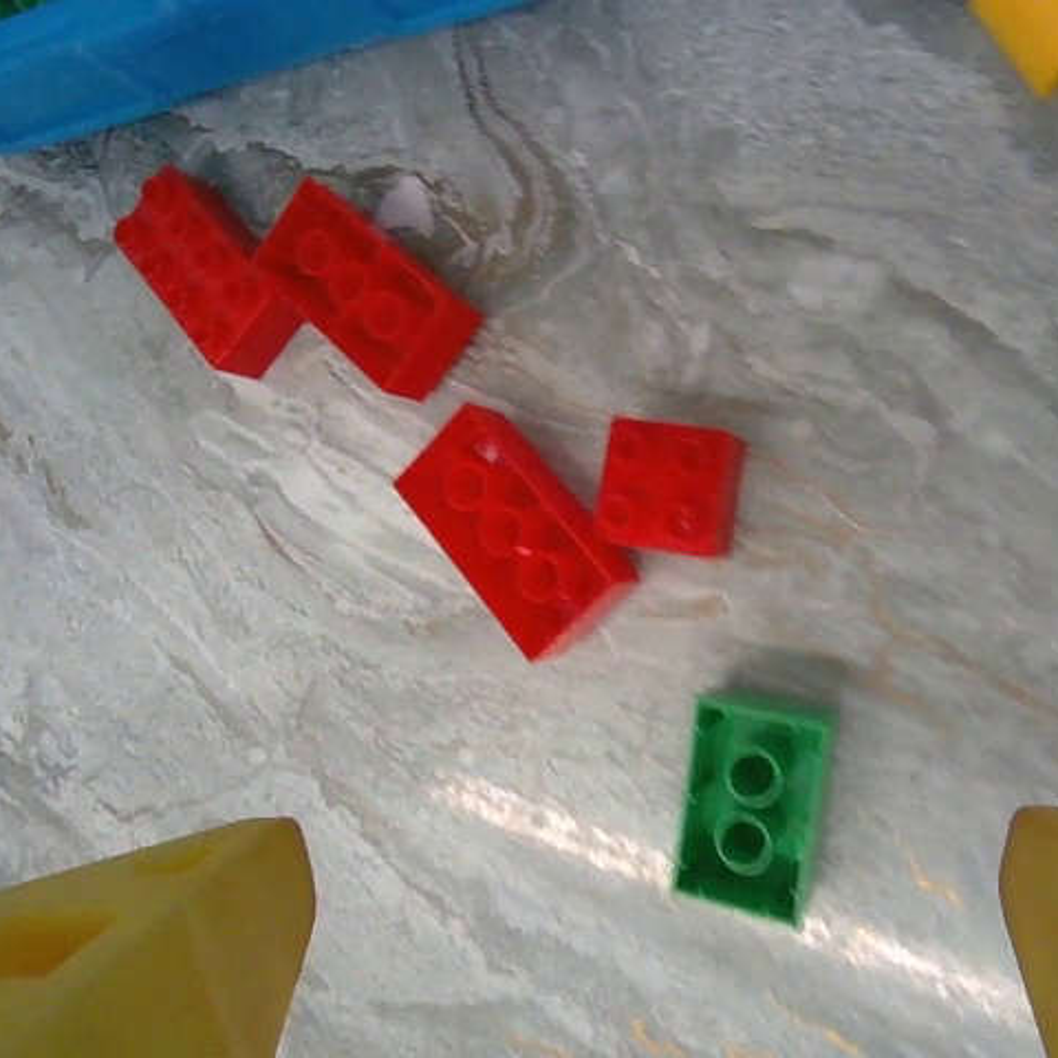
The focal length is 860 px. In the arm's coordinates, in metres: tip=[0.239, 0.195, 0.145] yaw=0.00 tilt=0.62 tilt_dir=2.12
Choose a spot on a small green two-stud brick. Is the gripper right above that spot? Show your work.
Small green two-stud brick: pixel (752, 796)
Spot straight below the gripper: (826, 715)
Offset right in the image ≈ -0.017 m
Offset up in the image ≈ -0.018 m
Image right, in the arm's axes = (cos(yaw), sin(yaw)) = (cos(0.00), sin(0.00)) = (1.000, 0.000)
Image up, in the arm's axes = (-sin(yaw), cos(yaw)) = (0.000, 1.000)
Move = offset right × image right + offset up × image up = -0.017 × (1.000, 0.000) + (-0.018) × (0.000, 1.000) = (-0.017, -0.018) m
Target = tip + move = (0.239, 0.195) + (-0.017, -0.018) = (0.222, 0.177) m
Distance to move = √((-0.017)² + (-0.018)²) = 0.025 m
Lined up (within 0.02 m)? 0.025 ≥ 0.02, so no
